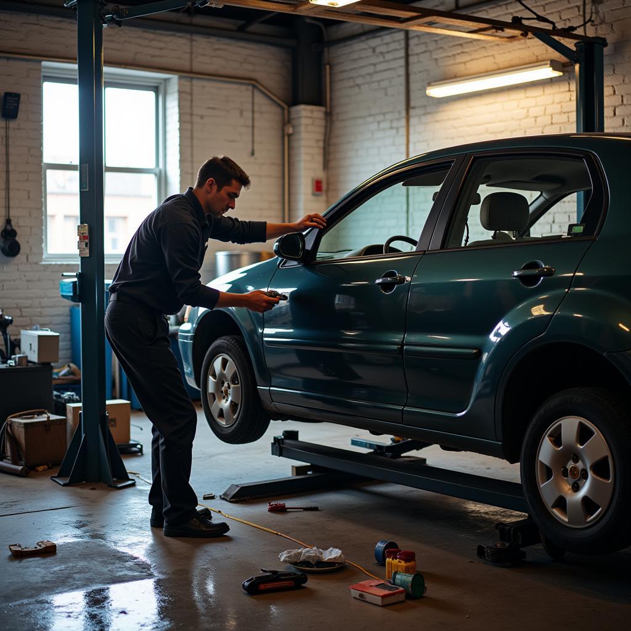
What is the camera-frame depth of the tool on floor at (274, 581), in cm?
352.7
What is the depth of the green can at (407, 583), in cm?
346.7
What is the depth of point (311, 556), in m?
3.826
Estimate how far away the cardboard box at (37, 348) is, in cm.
673.0
